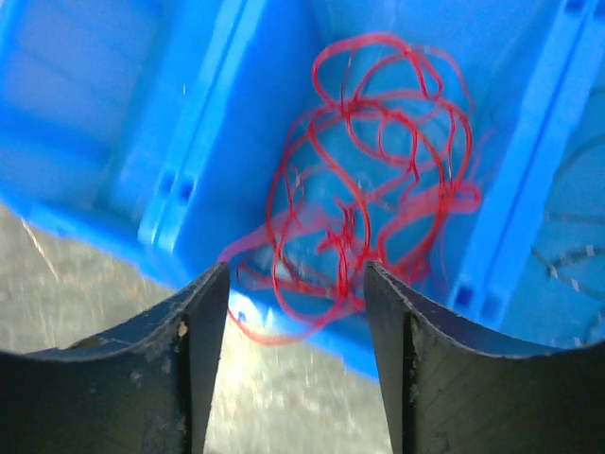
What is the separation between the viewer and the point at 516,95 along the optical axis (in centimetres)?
17.4

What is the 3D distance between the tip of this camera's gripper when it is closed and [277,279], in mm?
133

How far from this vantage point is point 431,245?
10.00 inches

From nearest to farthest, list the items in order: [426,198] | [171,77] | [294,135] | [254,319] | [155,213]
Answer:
1. [155,213]
2. [254,319]
3. [426,198]
4. [294,135]
5. [171,77]

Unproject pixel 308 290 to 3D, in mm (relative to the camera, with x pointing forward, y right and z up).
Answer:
(277, 6, -47)

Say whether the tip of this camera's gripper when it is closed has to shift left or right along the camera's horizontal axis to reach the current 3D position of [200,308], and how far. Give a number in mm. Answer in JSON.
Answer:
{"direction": "left", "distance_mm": 27}

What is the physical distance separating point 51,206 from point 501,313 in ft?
0.999

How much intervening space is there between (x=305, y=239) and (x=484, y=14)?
20.6 cm

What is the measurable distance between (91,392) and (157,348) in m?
0.024

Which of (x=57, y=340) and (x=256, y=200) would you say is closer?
(x=256, y=200)

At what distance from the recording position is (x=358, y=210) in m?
0.275

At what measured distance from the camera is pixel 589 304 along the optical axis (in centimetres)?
24.0

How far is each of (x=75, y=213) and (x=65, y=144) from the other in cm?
5.2

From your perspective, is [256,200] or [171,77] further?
[171,77]

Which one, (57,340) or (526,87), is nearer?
(526,87)

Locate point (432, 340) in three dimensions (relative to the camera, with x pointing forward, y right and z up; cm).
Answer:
(7.6, 2.7, -2.4)

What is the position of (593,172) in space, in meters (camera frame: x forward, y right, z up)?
(0.244, 0.196, 0.037)

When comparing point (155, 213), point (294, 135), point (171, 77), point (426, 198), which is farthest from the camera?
point (171, 77)

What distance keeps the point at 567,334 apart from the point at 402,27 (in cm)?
24.3

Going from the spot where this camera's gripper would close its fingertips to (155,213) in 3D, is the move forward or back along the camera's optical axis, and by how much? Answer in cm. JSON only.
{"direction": "forward", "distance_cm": 3.9}

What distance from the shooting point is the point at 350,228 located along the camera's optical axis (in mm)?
275

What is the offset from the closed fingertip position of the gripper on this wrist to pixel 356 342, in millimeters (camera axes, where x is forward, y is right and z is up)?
(71, 36, -51)

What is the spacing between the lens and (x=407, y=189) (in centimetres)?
26.9

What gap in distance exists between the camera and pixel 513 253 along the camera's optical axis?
153mm

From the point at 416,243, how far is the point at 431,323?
18.6 cm

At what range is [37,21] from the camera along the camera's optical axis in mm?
229

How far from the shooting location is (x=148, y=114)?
0.316 m
